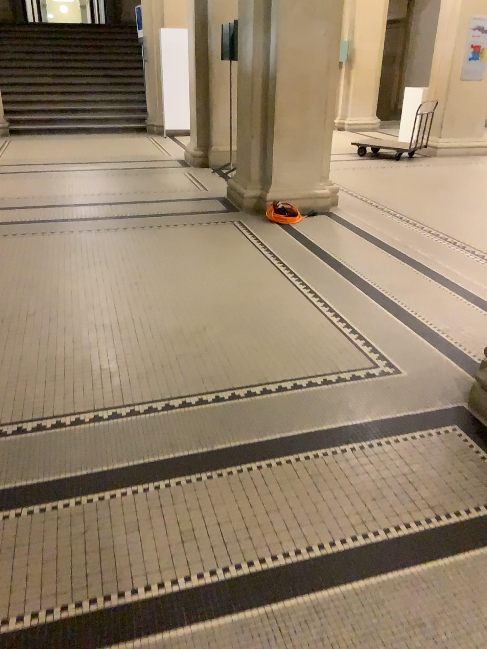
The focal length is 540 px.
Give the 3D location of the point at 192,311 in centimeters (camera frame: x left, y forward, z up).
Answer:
(32, 345, 4)

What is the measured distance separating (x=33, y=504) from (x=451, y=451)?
163cm

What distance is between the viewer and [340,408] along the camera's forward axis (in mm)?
2512

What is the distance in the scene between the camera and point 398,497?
1.98m

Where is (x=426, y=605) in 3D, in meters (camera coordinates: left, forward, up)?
(-0.54, 1.59, -0.85)

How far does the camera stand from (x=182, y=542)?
1786mm

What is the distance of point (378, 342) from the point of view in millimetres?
3096

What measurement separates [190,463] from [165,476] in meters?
0.12

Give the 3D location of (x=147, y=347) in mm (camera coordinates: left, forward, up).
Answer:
(533, 3018, -167)

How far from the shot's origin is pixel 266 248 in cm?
464

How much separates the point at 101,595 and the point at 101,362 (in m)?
1.42

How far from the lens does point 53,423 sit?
2.37 meters

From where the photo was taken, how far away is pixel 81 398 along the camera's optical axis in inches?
101

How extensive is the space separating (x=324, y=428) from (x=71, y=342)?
1541 millimetres

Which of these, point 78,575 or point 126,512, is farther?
point 126,512

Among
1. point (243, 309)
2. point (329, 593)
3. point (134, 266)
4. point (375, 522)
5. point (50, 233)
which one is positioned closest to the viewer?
point (329, 593)

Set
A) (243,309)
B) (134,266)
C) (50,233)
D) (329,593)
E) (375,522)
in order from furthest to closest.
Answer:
(50,233) > (134,266) > (243,309) > (375,522) > (329,593)

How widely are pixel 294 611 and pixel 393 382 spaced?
1392 millimetres

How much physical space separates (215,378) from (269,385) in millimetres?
276

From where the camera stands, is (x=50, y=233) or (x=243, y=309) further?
(x=50, y=233)

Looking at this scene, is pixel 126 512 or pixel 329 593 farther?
pixel 126 512

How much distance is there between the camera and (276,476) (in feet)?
6.82

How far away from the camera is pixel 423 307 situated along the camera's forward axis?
3547 millimetres
